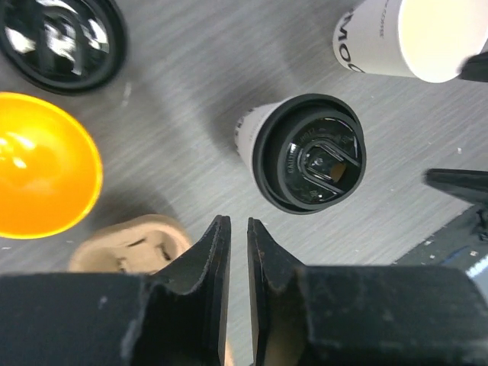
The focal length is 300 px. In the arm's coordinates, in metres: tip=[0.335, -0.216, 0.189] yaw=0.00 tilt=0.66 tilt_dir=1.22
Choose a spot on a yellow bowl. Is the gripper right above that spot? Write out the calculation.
Yellow bowl: at (51, 171)
Going straight down, the gripper lands at: (195, 159)
Offset right in the image ≈ -0.128 m
Offset up in the image ≈ -0.002 m
Image right, in the arm's axes = (cos(yaw), sin(yaw)) = (cos(0.00), sin(0.00)) = (1.000, 0.000)
Image up, in the arm's axes = (-sin(yaw), cos(yaw)) = (0.000, 1.000)
Move = offset right × image right + offset up × image up = -0.128 × (1.000, 0.000) + (-0.002) × (0.000, 1.000) = (-0.128, -0.002) m
New position = tip + move = (0.335, -0.216) + (-0.128, -0.002) = (0.207, -0.218) m
Length of the move = √((-0.128)² + (-0.002)²) = 0.128 m
Lined up (within 0.02 m)? 0.128 ≥ 0.02, so no
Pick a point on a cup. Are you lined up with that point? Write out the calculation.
Cup: at (300, 144)
Going straight down, the gripper lands at: (195, 159)
Offset right in the image ≈ 0.056 m
Offset up in the image ≈ 0.031 m
Image right, in the arm's axes = (cos(yaw), sin(yaw)) = (cos(0.00), sin(0.00)) = (1.000, 0.000)
Image up, in the arm's axes = (-sin(yaw), cos(yaw)) = (0.000, 1.000)
Move = offset right × image right + offset up × image up = 0.056 × (1.000, 0.000) + 0.031 × (0.000, 1.000) = (0.056, 0.031) m
New position = tip + move = (0.335, -0.216) + (0.056, 0.031) = (0.391, -0.185) m
Length of the move = √(0.056² + 0.031²) = 0.064 m
Lined up (within 0.02 m)? 0.064 ≥ 0.02, so no
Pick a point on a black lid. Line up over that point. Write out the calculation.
Black lid: at (66, 45)
Going straight down, the gripper lands at: (195, 159)
Offset right in the image ≈ -0.097 m
Offset up in the image ≈ 0.099 m
Image right, in the arm's axes = (cos(yaw), sin(yaw)) = (cos(0.00), sin(0.00)) = (1.000, 0.000)
Image up, in the arm's axes = (-sin(yaw), cos(yaw)) = (0.000, 1.000)
Move = offset right × image right + offset up × image up = -0.097 × (1.000, 0.000) + 0.099 × (0.000, 1.000) = (-0.097, 0.099) m
New position = tip + move = (0.335, -0.216) + (-0.097, 0.099) = (0.238, -0.117) m
Length of the move = √((-0.097)² + 0.099²) = 0.139 m
Lined up before moving (within 0.02 m)? 0.139 ≥ 0.02, so no
